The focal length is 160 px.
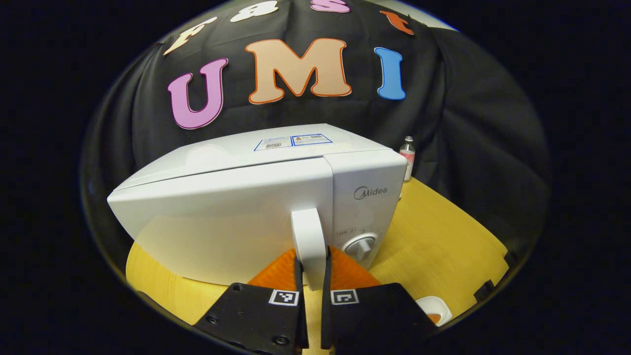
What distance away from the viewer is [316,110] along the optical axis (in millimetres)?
478

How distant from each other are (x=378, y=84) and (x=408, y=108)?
18.3 centimetres

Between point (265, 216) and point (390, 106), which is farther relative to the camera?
point (390, 106)

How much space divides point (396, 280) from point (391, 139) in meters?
0.586

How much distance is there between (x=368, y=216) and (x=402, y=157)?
6.9 centimetres

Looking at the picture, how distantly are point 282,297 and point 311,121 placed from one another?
52.3 centimetres

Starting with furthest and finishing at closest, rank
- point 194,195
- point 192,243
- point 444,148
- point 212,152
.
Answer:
point 444,148
point 212,152
point 192,243
point 194,195

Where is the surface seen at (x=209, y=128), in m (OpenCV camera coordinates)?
(-0.388, -0.210, 0.452)

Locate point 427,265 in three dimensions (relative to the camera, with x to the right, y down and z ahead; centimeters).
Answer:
(22.7, 19.7, 21.2)

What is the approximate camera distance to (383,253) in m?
0.270

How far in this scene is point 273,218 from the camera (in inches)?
4.58

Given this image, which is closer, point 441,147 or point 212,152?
point 212,152

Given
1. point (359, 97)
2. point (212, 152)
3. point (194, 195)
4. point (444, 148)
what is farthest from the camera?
point (444, 148)

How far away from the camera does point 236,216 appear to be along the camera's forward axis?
0.356 ft

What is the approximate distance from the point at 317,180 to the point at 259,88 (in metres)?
0.483

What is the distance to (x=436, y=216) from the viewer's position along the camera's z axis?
0.335 m

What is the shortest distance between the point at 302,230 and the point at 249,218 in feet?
0.143

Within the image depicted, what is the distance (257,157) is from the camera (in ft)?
0.423

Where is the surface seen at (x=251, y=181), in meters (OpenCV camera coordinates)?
(-0.044, 0.001, 0.101)

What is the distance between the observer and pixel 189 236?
0.367 feet

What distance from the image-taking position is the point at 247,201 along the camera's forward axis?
104 mm

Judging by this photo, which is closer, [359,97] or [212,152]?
[212,152]

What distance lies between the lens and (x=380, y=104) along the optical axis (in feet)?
1.659
